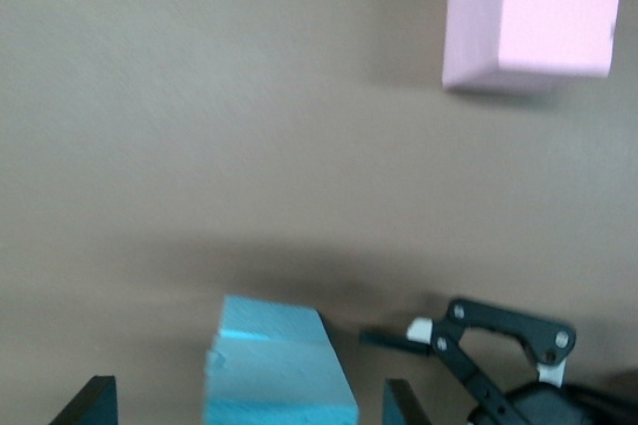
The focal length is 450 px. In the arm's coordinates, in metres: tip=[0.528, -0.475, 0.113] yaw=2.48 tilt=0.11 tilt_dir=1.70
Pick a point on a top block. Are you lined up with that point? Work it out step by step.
Top block: pixel (274, 401)
Spot straight below the gripper: (247, 284)
Error right in the image ≈ 0.009 m
Error up in the image ≈ -0.008 m
Image right, in the arm's axes = (cos(yaw), sin(yaw)) = (cos(2.48), sin(2.48)) = (-0.789, 0.614)
Image up, in the arm's axes = (-sin(yaw), cos(yaw)) = (-0.614, -0.789)
Move = error right × image right + error up × image up = 0.009 × (-0.789, 0.614) + (-0.008) × (-0.614, -0.789) = (-0.002, 0.012) m
Goal = tip + move = (0.528, -0.475) + (-0.002, 0.012) = (0.526, -0.463) m
Length of the move = √((-0.002)² + 0.012²) = 0.012 m
Lined up (within 0.02 m)? 0.012 < 0.02, so yes
